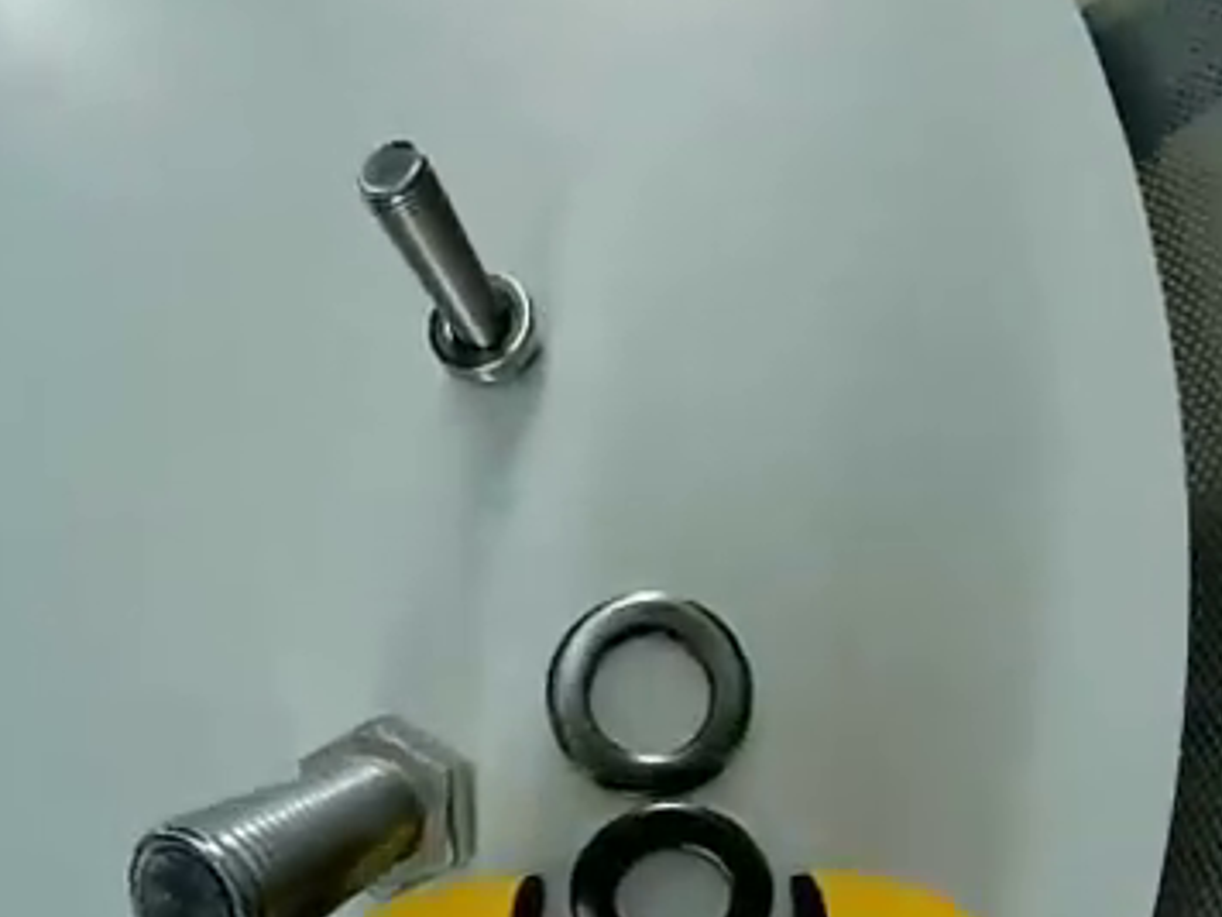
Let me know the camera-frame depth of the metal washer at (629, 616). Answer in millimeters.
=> About 129 millimeters.
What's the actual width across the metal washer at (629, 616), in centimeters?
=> My estimate is 3.6 centimeters.
